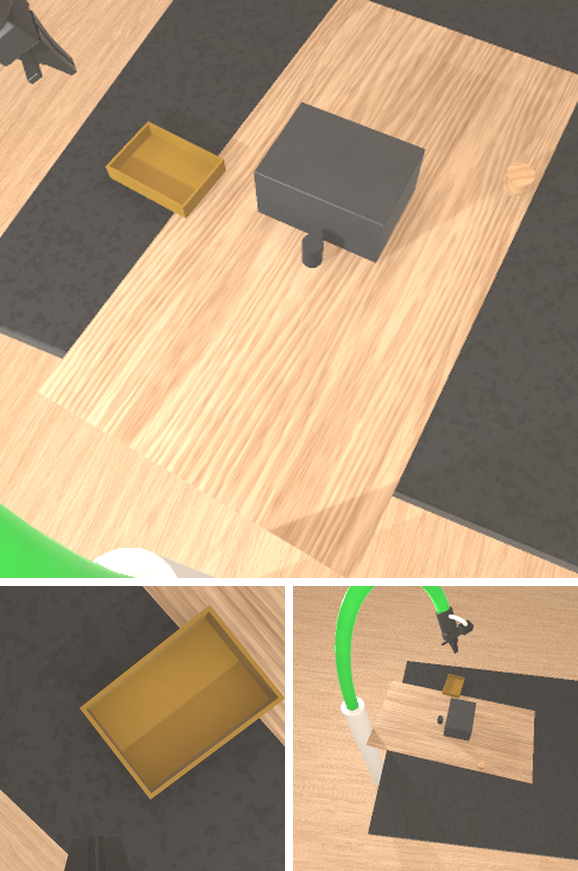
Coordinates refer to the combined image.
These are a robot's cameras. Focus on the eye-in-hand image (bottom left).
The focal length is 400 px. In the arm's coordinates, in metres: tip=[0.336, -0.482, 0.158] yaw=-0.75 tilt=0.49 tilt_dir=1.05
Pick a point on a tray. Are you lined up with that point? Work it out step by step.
Tray: pixel (181, 702)
Going straight down, the gripper lands at: (118, 783)
Gap right in the picture: about 0.042 m
Gap up in the picture: about 0.053 m
Picture right, in the arm's axes = (cos(yaw), sin(yaw)) = (cos(-0.75), sin(-0.75)) = (0.732, -0.682)
Picture up, in the arm's axes = (-sin(yaw), cos(yaw)) = (0.682, 0.732)
Move = gap right * picture right + gap up * picture up = 0.042 * (0.732, -0.682) + 0.053 * (0.682, 0.732) = (0.067, 0.010) m
Goal = tip + move = (0.336, -0.482) + (0.067, 0.010) = (0.403, -0.472) m
Length of the move = sqrt(0.067^2 + 0.010^2) = 0.068 m
Lined up (within 0.02 m)? 0.068 >= 0.02, so no
